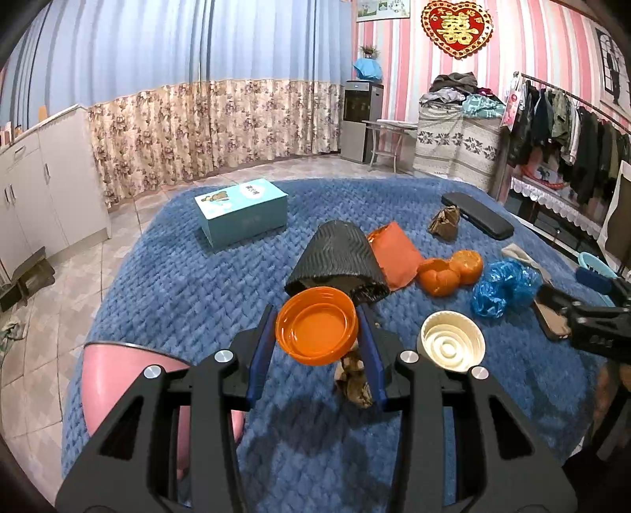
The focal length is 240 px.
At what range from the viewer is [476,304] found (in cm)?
20.0

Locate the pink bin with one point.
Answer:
[114, 379]

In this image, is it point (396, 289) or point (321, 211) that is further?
point (321, 211)

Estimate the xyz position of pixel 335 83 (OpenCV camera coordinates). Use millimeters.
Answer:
(245, -2079, 2493)

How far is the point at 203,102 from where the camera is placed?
1735 mm

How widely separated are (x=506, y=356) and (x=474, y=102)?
2.190 meters

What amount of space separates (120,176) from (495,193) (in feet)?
11.202

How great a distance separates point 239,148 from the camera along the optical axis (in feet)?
7.452

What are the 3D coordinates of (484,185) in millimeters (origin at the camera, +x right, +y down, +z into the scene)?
(1489, -574, 1705)

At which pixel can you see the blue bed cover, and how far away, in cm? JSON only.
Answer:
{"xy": [178, 284], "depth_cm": 22.2}

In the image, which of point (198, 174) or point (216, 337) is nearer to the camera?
point (216, 337)

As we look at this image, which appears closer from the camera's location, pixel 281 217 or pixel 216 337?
pixel 216 337

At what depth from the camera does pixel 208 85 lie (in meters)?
1.693

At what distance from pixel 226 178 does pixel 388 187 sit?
6.640 ft

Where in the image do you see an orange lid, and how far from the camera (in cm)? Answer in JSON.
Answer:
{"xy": [316, 324], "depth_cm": 11.2}

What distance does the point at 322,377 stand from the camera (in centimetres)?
15.8

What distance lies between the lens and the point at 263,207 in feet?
0.962

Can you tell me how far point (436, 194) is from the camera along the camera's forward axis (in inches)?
17.78

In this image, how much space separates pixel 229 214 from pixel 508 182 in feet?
7.739

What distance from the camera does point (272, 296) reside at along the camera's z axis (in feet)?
0.731
